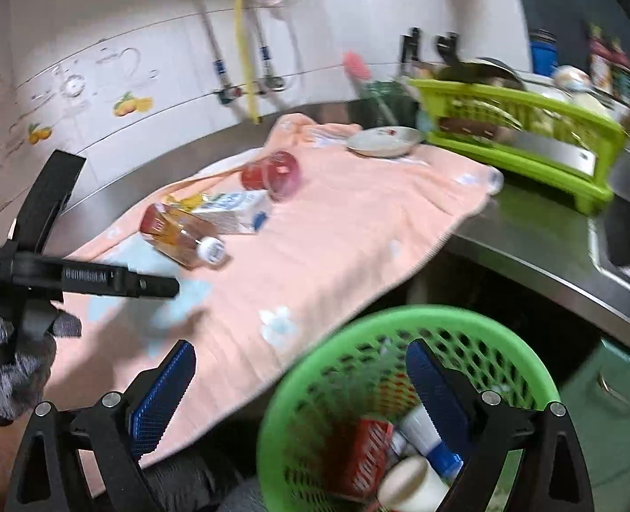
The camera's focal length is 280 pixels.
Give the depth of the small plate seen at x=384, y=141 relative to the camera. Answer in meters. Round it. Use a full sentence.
The small plate seen at x=384, y=141 has a depth from the camera of 0.62 m.

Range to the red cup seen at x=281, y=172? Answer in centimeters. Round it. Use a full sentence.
In camera coordinates, the red cup seen at x=281, y=172 has a depth of 44 cm.

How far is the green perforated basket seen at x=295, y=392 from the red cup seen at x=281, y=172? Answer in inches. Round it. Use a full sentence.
A straight line from the green perforated basket seen at x=295, y=392 to the red cup seen at x=281, y=172 would be 13 in long.

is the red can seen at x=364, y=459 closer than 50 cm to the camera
yes

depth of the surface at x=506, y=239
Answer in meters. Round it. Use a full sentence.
Looking through the camera, the surface at x=506, y=239 is about 0.29 m away.

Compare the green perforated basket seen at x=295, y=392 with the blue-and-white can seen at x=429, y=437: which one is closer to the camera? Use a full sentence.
The nearer to the camera, of the green perforated basket seen at x=295, y=392 and the blue-and-white can seen at x=429, y=437, is the green perforated basket.

